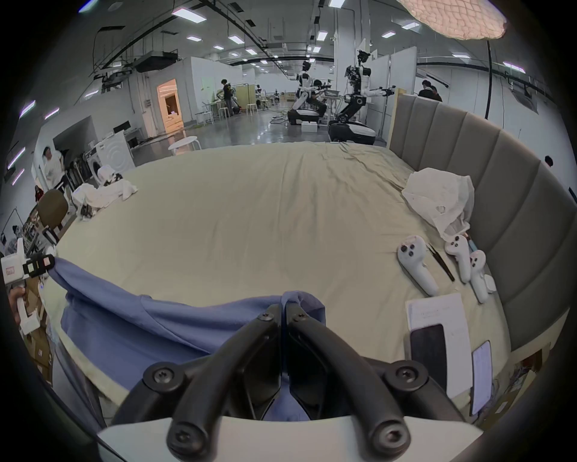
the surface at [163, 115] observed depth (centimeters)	447.5
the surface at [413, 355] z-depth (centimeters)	17.1
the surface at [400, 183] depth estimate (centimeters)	52.8
